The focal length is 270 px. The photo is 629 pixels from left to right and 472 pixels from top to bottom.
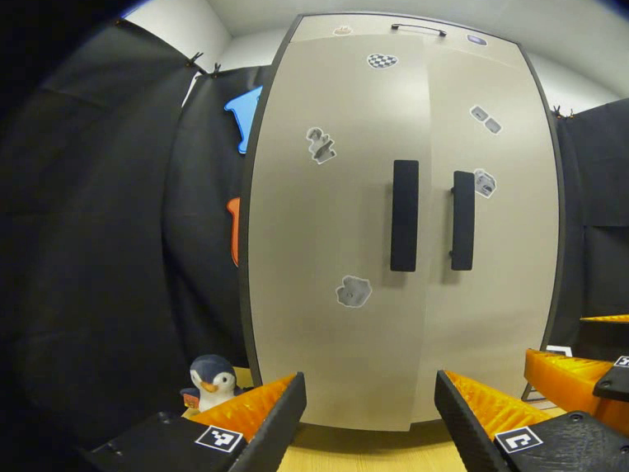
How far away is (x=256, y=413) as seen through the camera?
0.307 feet

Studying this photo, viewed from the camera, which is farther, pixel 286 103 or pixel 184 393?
pixel 184 393

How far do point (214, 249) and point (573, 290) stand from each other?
1.405m

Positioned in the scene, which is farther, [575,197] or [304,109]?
[575,197]

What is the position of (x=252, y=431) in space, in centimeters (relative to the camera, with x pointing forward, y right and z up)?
(7.7, -3.2, -8.6)

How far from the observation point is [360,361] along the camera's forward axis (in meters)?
0.305

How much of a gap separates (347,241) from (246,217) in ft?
0.464

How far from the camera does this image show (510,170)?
1.020ft

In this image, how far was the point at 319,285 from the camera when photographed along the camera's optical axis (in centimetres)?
32.4

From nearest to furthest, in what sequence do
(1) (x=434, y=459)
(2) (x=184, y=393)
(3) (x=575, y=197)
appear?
(1) (x=434, y=459), (2) (x=184, y=393), (3) (x=575, y=197)

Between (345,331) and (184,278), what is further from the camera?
(184,278)

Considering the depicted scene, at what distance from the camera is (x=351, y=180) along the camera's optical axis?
327mm

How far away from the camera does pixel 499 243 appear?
31.2 centimetres

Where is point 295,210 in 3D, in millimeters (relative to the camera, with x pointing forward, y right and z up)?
(342, -25, 38)

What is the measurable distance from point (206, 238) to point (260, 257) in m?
0.598

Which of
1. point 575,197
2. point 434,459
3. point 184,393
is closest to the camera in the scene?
point 434,459

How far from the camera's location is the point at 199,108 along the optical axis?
0.880 meters

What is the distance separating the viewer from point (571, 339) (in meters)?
0.640

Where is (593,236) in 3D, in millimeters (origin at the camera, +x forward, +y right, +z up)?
(596, 1069, 43)

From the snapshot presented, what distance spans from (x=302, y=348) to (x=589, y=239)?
45.12 inches

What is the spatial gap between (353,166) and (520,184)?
0.263 meters

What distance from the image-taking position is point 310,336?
0.323 m

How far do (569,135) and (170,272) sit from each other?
1.748 meters
